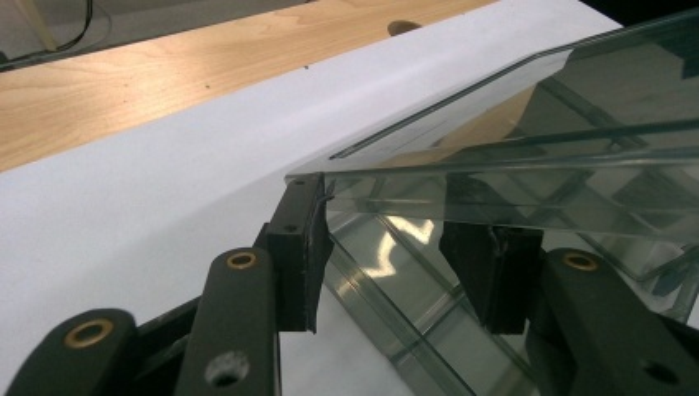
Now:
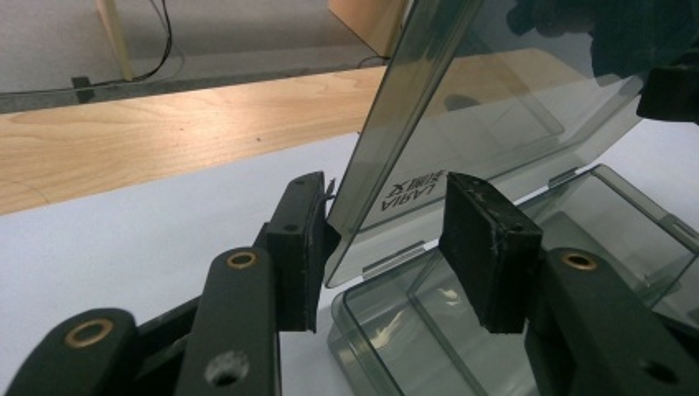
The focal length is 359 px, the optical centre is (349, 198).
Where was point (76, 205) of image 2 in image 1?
[34, 168]
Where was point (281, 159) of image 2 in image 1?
[233, 101]
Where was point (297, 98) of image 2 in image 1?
[240, 40]
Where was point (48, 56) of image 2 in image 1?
out of view
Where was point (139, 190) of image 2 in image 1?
[96, 147]
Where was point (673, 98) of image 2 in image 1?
moved
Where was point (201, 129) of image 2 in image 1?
[147, 83]
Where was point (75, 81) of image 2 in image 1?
out of view
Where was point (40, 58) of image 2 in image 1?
out of view
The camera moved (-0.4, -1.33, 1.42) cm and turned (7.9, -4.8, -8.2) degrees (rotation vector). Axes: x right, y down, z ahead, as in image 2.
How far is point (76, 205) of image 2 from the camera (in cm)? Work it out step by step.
Match in image 1: (34, 168)
Lens distortion: small
Corrected for the turn = (34, 168) rotated by (-7.9, 4.8, 8.2) degrees = (90, 178)
Disparity in y = 178 - 205 = -27 px
Pixels from centre = 178 - 198 = -20 px
Depth = (focal length * move down - pixels from centre * move ahead) / disparity = (359 * (-1.33) - (-20) * 1.42) / (-27) = (-477.47 - (-28.4)) / (-27) = -449.07 / (-27) = 16.6 cm
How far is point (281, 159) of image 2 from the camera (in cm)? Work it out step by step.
Match in image 1: (233, 101)
Lens distortion: small
Corrected for the turn = (233, 101) rotated by (-7.9, 4.8, 8.2) degrees = (279, 141)
Disparity in y = 141 - 159 = -18 px
Pixels from centre = 141 - 198 = -57 px
Depth = (focal length * move down - pixels from centre * move ahead) / disparity = (359 * (-1.33) - (-57) * 1.42) / (-18) = (-477.47 - (-80.94)) / (-18) = -396.53 / (-18) = 22.0 cm
